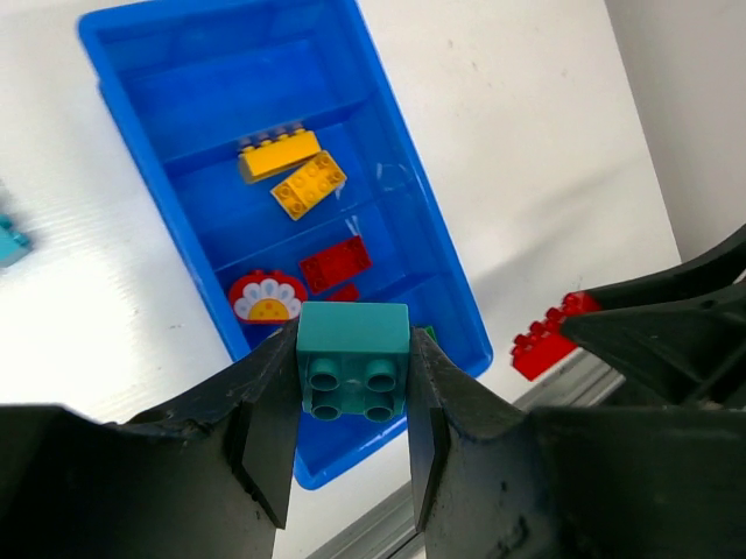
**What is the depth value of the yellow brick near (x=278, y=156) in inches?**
about 14.7 inches

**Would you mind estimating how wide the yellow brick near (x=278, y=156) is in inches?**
about 1.0 inches

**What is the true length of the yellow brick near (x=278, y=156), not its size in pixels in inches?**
about 2.7 inches

